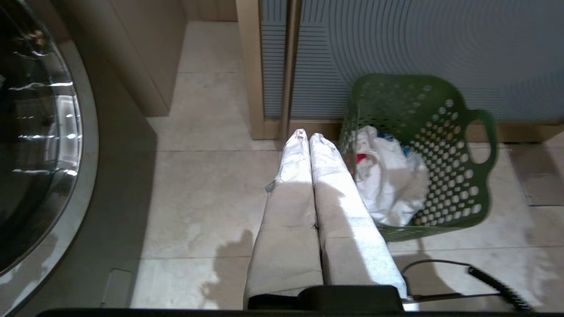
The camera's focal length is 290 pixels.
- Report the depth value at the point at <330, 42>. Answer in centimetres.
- 60.9cm
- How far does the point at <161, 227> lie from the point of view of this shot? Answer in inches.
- 33.8in
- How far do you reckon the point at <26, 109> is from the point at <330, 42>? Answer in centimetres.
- 55.4cm
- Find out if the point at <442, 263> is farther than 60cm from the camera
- Yes
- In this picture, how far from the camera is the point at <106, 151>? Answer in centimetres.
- 61.8cm
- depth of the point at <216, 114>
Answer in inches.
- 40.0in
